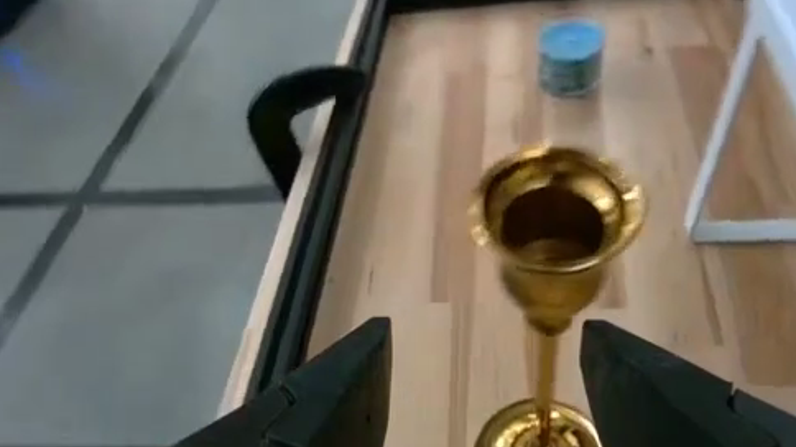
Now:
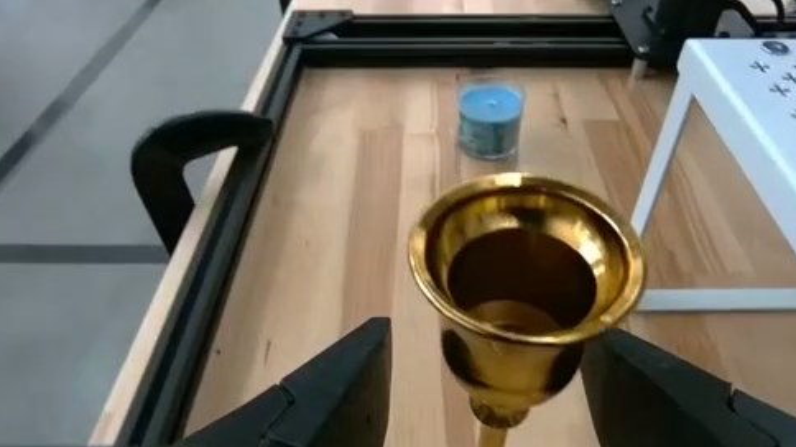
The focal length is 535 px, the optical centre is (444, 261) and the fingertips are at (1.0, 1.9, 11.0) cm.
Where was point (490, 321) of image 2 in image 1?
[533, 257]
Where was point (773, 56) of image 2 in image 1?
out of view
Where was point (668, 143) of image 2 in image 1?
[738, 78]
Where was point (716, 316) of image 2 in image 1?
out of view
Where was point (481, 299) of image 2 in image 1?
[529, 240]
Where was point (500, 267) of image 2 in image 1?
[539, 216]
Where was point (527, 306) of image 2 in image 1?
[565, 241]
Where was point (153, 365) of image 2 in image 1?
[281, 294]
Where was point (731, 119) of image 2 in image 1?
[789, 60]
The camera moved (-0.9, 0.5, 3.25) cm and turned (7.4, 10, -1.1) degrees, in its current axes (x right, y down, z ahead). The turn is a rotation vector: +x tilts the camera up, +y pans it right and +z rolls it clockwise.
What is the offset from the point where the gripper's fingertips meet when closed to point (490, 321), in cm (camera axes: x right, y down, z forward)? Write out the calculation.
Same point in image 1: (533, 257)
Lens distortion: small
Without the rotation = (533, 257) rotated by (-7.4, -10, 1.1) degrees = (438, 327)
Shift in x = 438 - 490 = -52 px
Pixels from centre = 438 - 444 = -6 px
Depth = (focal length * move right - pixels from centre * move ahead) / shift = (535 * (-0.9) - (-6) * 3.25) / (-52) = (-481.5 - (-19.5)) / (-52) = -462 / (-52) = 8.9 cm
Right of the camera = (x - centre x) * depth / focal length = (490 - 444) * 8.9 / 535 = 0.8 cm
Down from the camera = (y - centre y) * depth / focal length = (321 - 261) * 8.9 / 535 = 1.0 cm
Offset = (right, down, depth) - fingertips = (0.8, 1.0, 8.9) - (1.0, 1.9, 11.0) = (-0.2, -0.9, -2.1) cm
Between the fingers? maybe
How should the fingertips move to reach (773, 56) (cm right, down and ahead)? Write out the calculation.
Same point in image 1: out of view, so can't triangulate
Depth ~ 19.5 cm
Right of the camera ~ 12.2 cm
Down from the camera ~ -7.6 cm
Offset = (right, down, depth) - fingertips = (12.2, -7.6, 19.5) - (1.0, 1.9, 11.0) = (11.2, -9.5, 8.5) cm
Between the fingers? no
